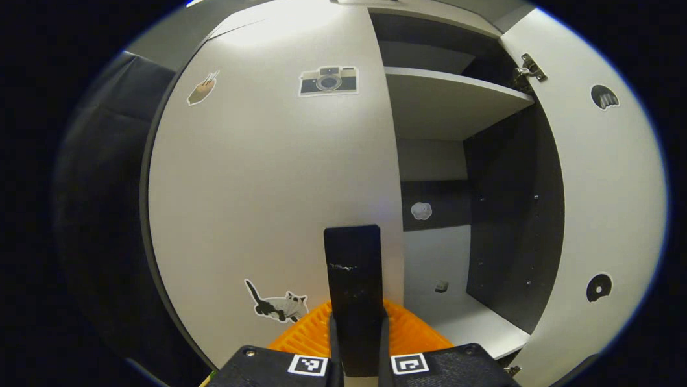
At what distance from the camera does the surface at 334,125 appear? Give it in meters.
Approximately 0.144 m.
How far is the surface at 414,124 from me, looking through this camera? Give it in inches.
Maybe 13.4 in.
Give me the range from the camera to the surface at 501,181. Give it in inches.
11.9 in from the camera.
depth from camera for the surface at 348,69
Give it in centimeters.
It's roughly 14.8 cm from the lens.
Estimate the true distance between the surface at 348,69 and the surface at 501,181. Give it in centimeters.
Estimated: 33.5 cm.
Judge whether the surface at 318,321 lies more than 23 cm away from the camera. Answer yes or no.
no
